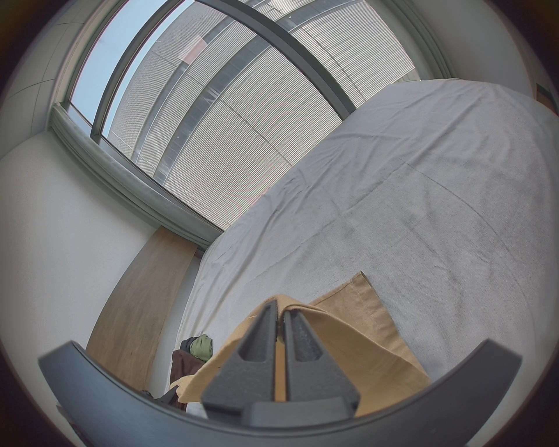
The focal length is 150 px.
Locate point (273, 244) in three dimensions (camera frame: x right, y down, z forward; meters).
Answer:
(-0.017, 0.071, 0.521)

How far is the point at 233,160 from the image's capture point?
1.02 metres

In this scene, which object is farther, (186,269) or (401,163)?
(186,269)

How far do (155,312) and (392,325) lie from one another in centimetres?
117.5

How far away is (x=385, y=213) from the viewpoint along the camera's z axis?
270 millimetres

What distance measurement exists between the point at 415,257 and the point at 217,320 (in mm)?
633

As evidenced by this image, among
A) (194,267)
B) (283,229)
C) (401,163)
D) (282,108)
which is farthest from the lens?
(194,267)

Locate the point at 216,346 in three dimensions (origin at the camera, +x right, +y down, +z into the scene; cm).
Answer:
(-21.3, 41.8, 40.3)

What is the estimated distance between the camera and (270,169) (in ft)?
3.52

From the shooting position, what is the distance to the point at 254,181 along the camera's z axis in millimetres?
1118

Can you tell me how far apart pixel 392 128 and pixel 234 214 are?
3.882 ft

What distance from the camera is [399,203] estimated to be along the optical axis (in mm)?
254

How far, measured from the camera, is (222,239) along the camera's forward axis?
109.7cm

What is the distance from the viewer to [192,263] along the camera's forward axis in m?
1.18

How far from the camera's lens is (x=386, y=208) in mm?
274

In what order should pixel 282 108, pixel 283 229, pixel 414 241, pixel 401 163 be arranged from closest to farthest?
1. pixel 414 241
2. pixel 401 163
3. pixel 283 229
4. pixel 282 108

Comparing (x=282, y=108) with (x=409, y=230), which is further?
(x=282, y=108)

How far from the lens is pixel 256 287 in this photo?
17.57 inches

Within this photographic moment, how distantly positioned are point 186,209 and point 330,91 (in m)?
1.36

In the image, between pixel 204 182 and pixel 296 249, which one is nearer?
pixel 296 249

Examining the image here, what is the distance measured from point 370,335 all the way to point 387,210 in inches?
9.15

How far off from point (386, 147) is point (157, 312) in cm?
140.7

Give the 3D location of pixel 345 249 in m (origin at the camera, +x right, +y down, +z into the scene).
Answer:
(0.141, 0.054, 0.299)
